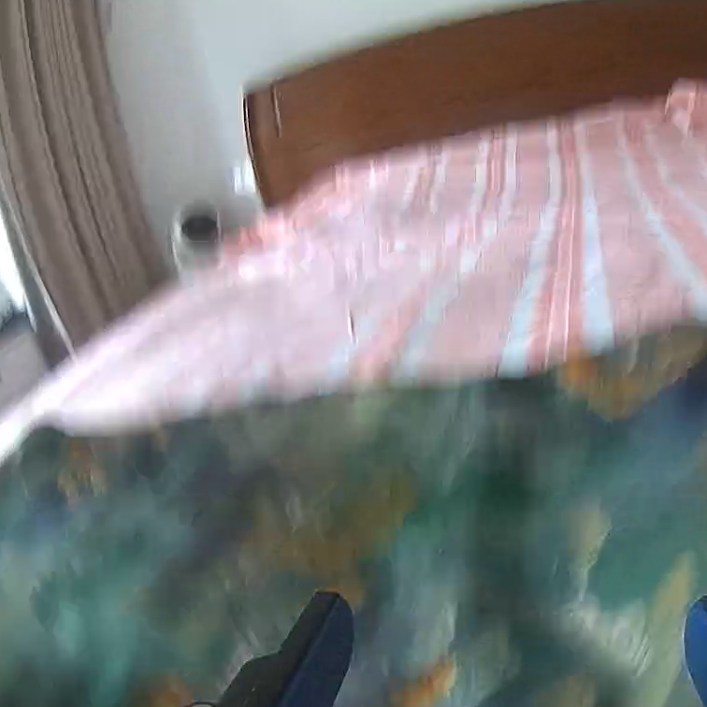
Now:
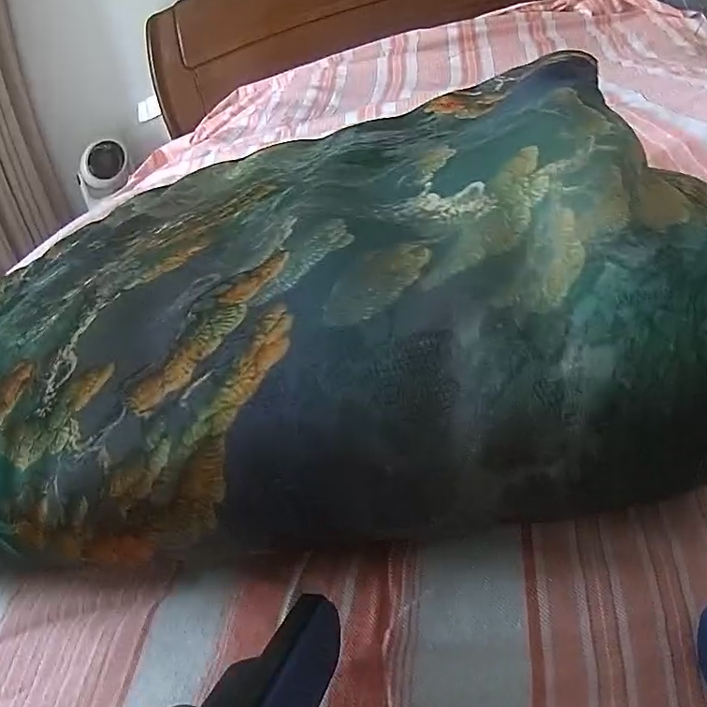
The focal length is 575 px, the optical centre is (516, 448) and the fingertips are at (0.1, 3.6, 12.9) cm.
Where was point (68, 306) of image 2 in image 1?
[211, 610]
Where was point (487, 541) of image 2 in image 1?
out of view
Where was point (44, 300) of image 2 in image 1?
[177, 579]
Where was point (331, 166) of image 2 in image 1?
[473, 484]
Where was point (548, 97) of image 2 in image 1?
[696, 460]
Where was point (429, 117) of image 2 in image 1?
[562, 394]
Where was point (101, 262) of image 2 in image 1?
[235, 544]
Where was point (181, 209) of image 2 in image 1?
[307, 462]
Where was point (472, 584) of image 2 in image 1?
out of view
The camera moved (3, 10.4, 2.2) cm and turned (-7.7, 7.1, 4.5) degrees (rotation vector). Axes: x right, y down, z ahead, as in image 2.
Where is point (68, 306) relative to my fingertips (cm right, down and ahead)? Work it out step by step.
Same point in image 1: (211, 610)
Lens distortion: too large to triangulate
Estimated depth ~ 15.3 cm
Right of the camera ~ -15.8 cm
Down from the camera ~ -5.0 cm
From the fingertips = (right, down, depth) - fingertips = (-15.8, -5.0, 15.3) - (0.1, 3.6, 12.9) = (-15.9, -8.6, 2.4) cm
Is that point where the fingertips would close? no
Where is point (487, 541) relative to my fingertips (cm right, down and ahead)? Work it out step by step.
Same point in image 1: out of view, so can't triangulate
Estimated depth ~ 14.5 cm
Right of the camera = (x - centre x) * depth / focal length = (487 - 516) * 14.5 / 575 = -0.7 cm
Down from the camera = (y - centre y) * depth / focal length = (541 - 448) * 14.5 / 575 = 2.3 cm
From the fingertips = (right, down, depth) - fingertips = (-0.7, 2.3, 14.5) - (0.1, 3.6, 12.9) = (-0.8, -1.3, 1.6) cm
Is that point where the fingertips would close? no
